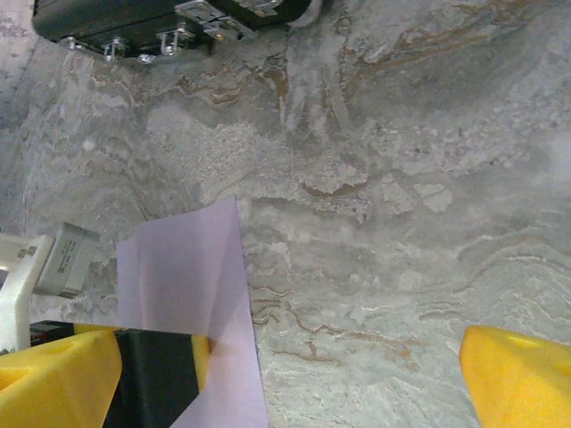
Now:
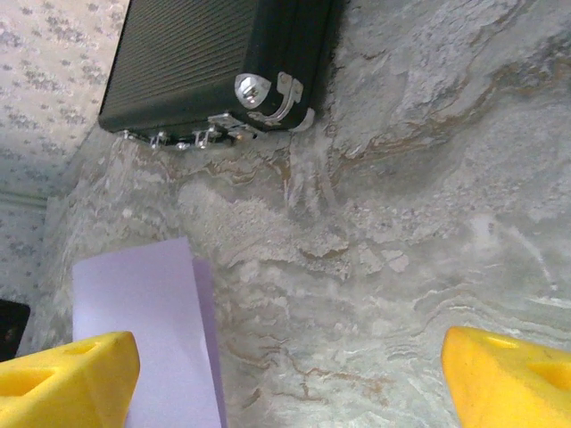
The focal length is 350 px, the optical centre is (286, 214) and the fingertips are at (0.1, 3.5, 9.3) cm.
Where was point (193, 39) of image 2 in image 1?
out of view
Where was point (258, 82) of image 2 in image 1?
out of view
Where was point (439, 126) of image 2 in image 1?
[508, 6]
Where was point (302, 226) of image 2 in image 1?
[304, 156]
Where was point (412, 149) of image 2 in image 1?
[464, 44]
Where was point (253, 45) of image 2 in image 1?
out of view
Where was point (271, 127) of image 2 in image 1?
[263, 21]
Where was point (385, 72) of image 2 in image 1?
out of view
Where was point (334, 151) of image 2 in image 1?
[347, 53]
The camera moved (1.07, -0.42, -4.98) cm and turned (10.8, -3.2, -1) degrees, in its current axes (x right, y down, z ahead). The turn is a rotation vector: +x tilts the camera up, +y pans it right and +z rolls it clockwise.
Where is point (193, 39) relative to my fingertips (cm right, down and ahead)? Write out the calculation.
Same point in image 1: out of view, so can't triangulate
Depth by eye ≈ 26.9 cm
Right of the camera ≈ -7.3 cm
Down from the camera ≈ -13.6 cm
From the fingertips = (right, down, depth) − fingertips = (-7.3, -13.6, 26.9) − (0.1, 3.5, 9.3) = (-7.4, -17.1, 17.6) cm
Is that point where the fingertips would close? no
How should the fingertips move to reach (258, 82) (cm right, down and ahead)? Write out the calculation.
Same point in image 1: out of view, so can't triangulate
Depth by eye ≈ 20.7 cm
Right of the camera = (x − centre x) × depth / focal length = (258 − 286) × 20.7 / 350 = -1.7 cm
Down from the camera = (y − centre y) × depth / focal length = (82 − 214) × 20.7 / 350 = -7.8 cm
From the fingertips = (right, down, depth) − fingertips = (-1.7, -7.8, 20.7) − (0.1, 3.5, 9.3) = (-1.8, -11.3, 11.4) cm
Is that point where the fingertips would close? no
